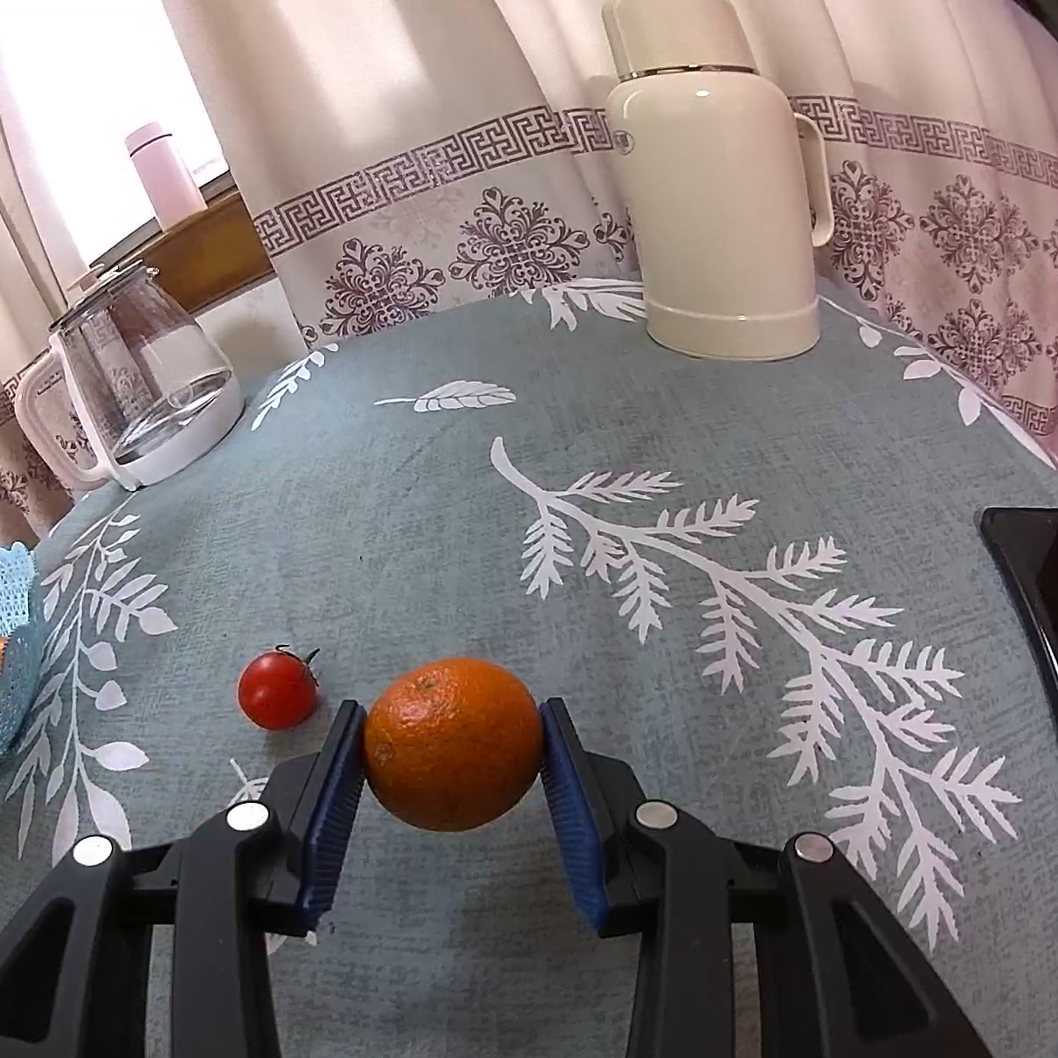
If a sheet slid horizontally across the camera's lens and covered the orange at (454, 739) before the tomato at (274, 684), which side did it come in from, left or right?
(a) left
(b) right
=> (b)
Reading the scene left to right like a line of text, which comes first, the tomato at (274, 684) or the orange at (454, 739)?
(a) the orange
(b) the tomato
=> (b)
